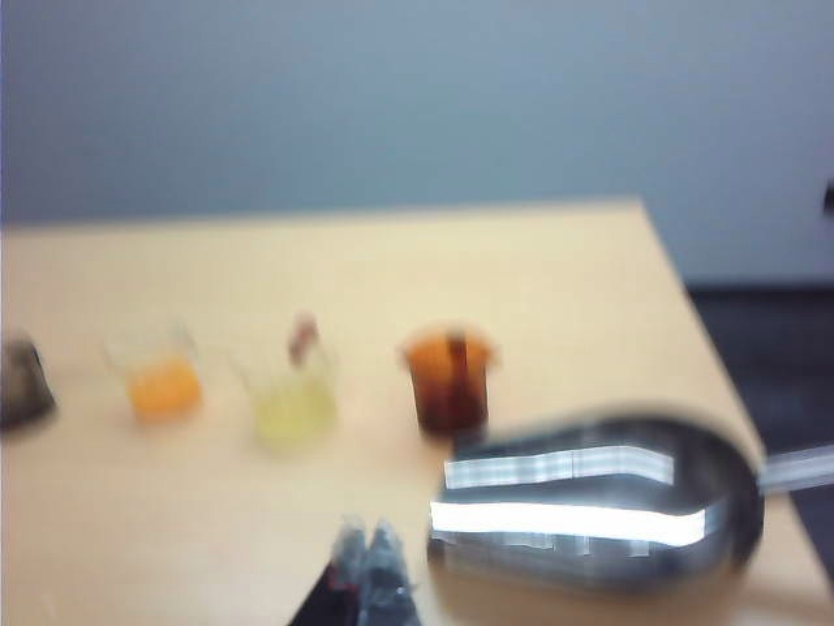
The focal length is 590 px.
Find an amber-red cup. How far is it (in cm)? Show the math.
Location: (450, 378)
Opposite edges: (414, 391), (487, 376)
Span in the image = sqrt((487 - 414)^2 + (391 - 376)^2) = 75 px
Real span ≈ 5.4 cm
Depth = focal length * real span / span in the image = 590 * 5.4 / 75 = 42.5 cm
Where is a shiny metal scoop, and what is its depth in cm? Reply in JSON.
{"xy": [593, 502], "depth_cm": 35.1}
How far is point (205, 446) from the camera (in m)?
0.459
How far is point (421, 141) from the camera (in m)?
1.643
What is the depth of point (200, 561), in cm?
36.0
